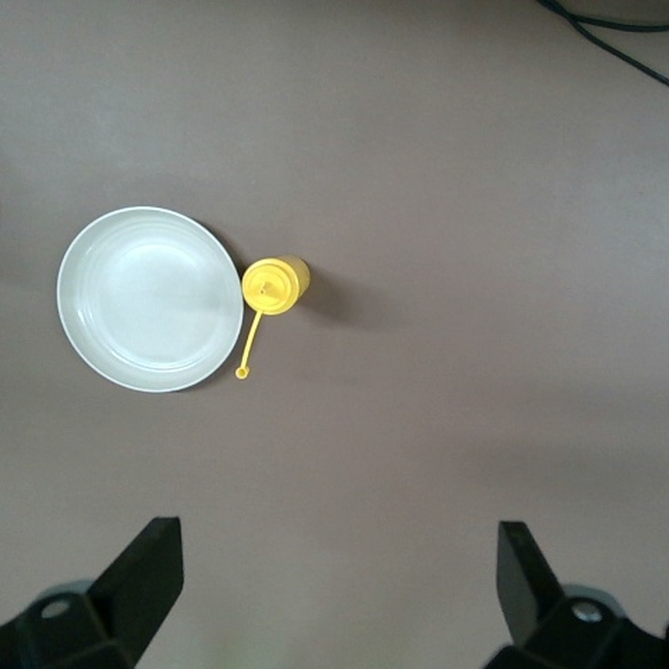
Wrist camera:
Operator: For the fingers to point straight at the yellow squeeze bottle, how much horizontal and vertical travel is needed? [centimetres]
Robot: 7.2 to the left, 7.1 up
